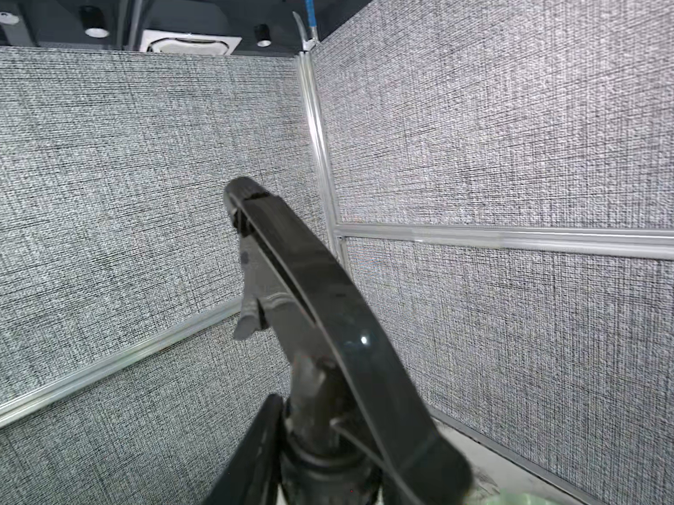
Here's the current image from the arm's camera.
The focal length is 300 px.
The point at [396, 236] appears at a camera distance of seven hundred forty-nine millimetres.
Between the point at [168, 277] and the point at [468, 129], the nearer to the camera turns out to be the point at [468, 129].
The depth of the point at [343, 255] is nine hundred forty-three millimetres.
